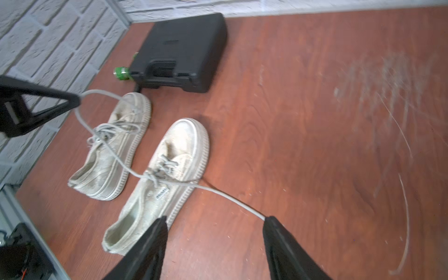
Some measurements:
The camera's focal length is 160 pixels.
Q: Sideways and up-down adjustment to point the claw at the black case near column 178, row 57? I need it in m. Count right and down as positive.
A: [-0.089, -0.080]
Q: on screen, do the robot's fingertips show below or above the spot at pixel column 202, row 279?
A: above
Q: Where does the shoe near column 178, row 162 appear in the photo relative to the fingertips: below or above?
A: above
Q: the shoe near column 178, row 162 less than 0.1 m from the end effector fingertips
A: no
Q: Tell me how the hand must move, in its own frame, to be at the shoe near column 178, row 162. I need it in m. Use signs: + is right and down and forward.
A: [-0.069, 0.073, 0.167]
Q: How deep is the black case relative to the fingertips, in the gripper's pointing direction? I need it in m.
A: 0.330
